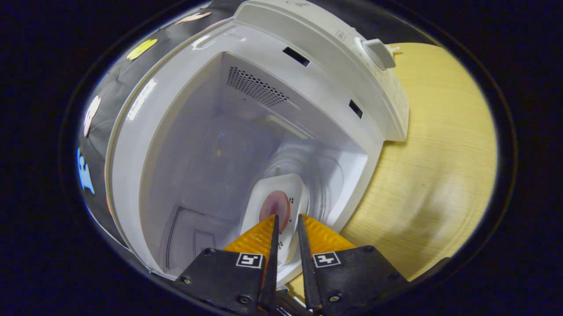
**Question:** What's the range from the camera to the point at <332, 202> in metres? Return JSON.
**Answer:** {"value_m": 0.152}

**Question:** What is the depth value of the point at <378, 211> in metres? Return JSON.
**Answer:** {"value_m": 0.134}

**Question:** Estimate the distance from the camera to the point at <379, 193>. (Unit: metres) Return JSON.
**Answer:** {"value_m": 0.145}

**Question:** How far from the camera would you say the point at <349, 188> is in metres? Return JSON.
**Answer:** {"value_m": 0.143}

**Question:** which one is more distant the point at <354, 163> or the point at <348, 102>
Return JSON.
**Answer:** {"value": "point at <354, 163>"}

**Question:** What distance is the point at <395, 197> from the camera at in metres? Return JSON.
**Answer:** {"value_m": 0.124}

